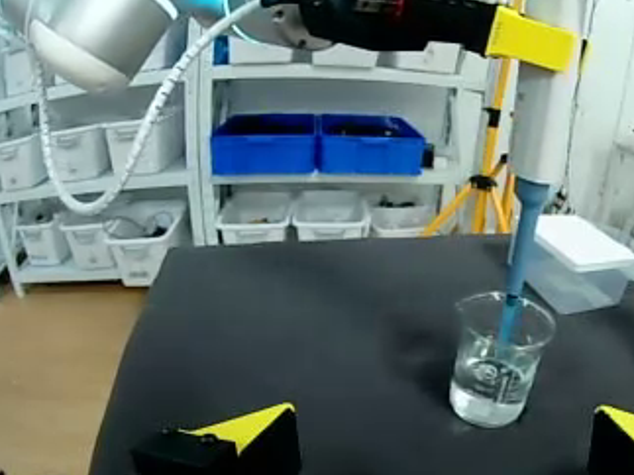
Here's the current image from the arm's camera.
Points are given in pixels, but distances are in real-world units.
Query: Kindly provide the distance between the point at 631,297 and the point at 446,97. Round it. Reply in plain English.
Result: My estimate is 188 cm.
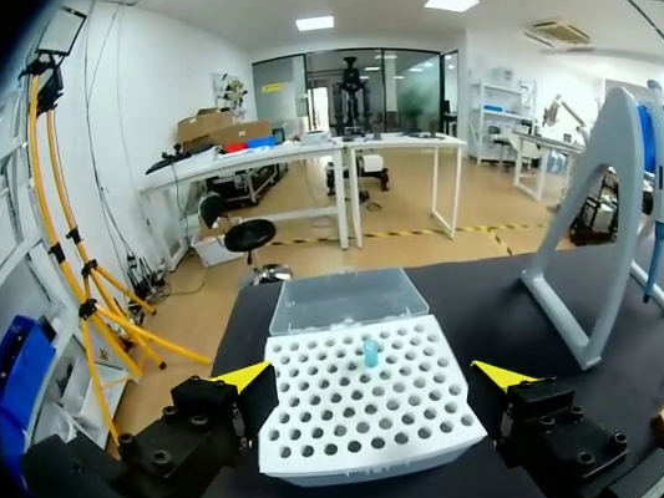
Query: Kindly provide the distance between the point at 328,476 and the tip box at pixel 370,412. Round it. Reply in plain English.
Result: My estimate is 5 cm.
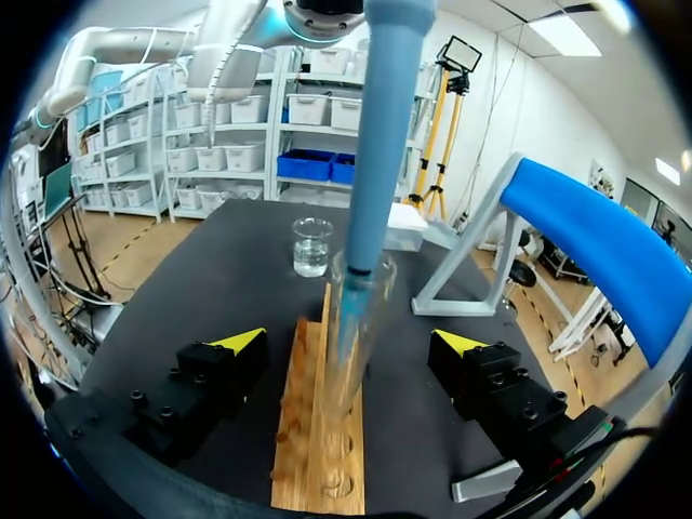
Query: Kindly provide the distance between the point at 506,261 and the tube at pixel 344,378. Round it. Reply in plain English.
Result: My estimate is 31 cm.
